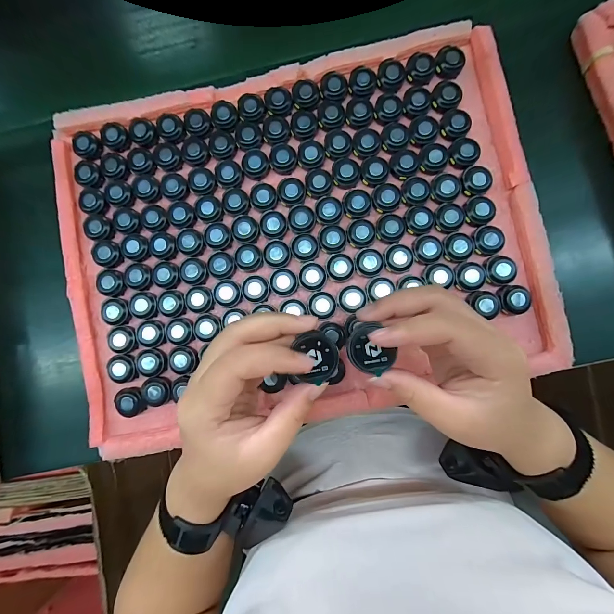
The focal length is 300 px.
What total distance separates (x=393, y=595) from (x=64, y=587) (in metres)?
1.086

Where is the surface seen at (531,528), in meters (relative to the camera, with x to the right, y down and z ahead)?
(0.158, 0.155, 0.209)

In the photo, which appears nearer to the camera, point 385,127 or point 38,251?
point 385,127

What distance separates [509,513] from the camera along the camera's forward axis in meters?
0.221

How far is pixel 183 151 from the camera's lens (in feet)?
1.078

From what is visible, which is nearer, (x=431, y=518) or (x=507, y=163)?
(x=431, y=518)

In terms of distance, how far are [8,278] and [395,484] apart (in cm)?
51.2

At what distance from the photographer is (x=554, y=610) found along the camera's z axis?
0.533 feet

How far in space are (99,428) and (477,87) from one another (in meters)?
0.549

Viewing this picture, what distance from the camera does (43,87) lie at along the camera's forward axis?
0.821 m

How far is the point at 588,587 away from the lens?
171mm

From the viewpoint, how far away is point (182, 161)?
0.332 meters

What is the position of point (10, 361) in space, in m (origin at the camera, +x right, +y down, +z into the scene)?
(-0.358, 0.066, 0.360)

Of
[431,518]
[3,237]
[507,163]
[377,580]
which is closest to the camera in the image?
[377,580]

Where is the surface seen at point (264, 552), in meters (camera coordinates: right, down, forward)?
(-0.033, 0.187, 0.228)

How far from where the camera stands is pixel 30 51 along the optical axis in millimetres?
754

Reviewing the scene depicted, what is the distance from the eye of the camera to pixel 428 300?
175 millimetres

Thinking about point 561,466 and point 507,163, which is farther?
point 507,163

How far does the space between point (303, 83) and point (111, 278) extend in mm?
295

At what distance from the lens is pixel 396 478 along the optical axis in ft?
0.981

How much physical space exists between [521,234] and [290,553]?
0.353 meters

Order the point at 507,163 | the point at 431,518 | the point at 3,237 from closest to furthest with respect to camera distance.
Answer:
the point at 431,518 → the point at 507,163 → the point at 3,237

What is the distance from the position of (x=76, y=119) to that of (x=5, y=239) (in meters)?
0.177
